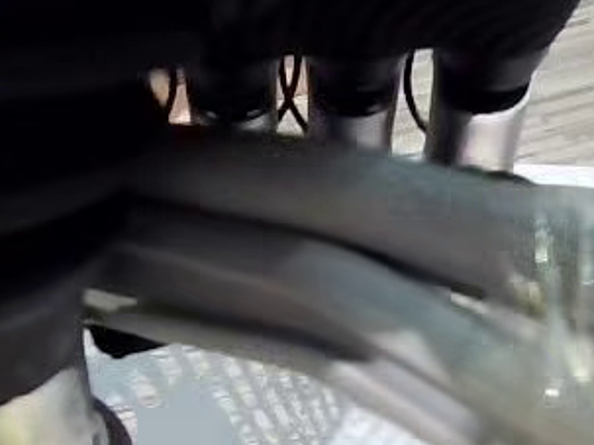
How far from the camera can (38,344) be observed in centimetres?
6.6

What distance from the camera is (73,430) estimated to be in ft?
0.259

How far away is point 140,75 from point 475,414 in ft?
0.176

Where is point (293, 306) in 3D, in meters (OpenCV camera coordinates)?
(0.000, 0.011, 0.078)

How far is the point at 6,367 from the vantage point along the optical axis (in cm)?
6.5

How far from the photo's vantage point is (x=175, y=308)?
0.084 meters

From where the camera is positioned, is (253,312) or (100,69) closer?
(100,69)

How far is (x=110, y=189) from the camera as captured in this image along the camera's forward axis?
0.217ft

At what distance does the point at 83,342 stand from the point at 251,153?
3.4cm

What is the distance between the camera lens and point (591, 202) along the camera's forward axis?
0.076 metres

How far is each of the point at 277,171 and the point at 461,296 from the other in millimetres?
28

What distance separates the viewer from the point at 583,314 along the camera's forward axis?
2.86 inches

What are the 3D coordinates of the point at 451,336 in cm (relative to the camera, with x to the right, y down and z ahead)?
(1.9, 1.4, 7.4)

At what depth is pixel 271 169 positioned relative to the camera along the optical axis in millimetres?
80

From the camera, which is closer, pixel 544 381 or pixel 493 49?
pixel 544 381

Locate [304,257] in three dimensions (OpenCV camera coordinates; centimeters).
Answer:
(0.1, 0.5, 7.9)

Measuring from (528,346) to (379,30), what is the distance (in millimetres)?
44

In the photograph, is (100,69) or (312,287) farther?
(312,287)

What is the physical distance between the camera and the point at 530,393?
0.070 meters
